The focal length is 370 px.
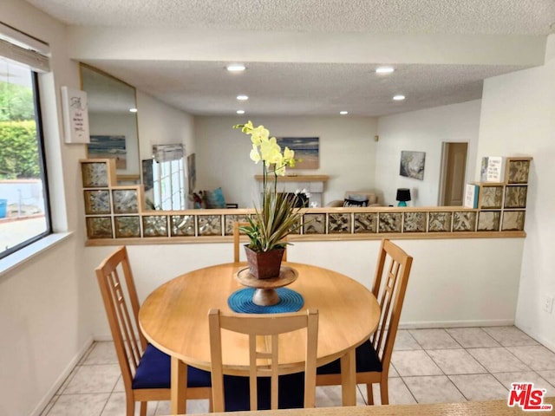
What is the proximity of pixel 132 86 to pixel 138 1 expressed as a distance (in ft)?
5.42

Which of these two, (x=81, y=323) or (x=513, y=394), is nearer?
(x=513, y=394)

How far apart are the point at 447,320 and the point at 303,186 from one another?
206 inches

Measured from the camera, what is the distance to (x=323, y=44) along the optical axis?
245 cm

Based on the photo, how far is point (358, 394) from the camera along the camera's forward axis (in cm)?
220

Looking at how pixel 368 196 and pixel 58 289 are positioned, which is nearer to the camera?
pixel 58 289

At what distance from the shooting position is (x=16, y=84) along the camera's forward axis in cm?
195

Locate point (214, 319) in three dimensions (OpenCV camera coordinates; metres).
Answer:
(-0.18, 0.32, 1.07)

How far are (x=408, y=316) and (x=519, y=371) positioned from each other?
0.79 m

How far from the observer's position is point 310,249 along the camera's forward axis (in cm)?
280

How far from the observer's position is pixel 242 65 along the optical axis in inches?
101

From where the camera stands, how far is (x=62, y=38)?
89.4 inches

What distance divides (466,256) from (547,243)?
541 millimetres

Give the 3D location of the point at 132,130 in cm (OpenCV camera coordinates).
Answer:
(-138, -74, 354)

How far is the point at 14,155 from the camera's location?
6.23ft

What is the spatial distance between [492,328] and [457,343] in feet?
1.47

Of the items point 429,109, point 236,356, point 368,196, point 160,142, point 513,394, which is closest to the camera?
point 513,394

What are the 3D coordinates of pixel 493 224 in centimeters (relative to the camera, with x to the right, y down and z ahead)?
(168, 13, 290)

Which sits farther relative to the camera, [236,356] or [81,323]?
[81,323]

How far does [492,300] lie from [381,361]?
70.0 inches

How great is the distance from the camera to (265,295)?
5.65ft

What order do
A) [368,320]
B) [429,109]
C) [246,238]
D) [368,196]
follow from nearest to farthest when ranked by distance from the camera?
[368,320]
[246,238]
[429,109]
[368,196]

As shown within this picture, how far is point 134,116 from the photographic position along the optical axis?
11.9 feet
